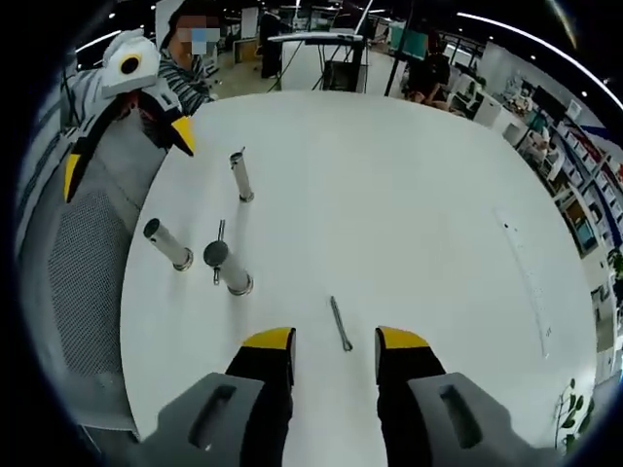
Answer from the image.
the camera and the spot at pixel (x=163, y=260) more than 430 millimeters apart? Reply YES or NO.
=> NO
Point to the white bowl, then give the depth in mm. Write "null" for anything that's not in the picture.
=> null
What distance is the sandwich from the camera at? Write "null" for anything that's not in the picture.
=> null
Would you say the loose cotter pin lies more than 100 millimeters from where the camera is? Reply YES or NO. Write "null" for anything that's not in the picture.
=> YES
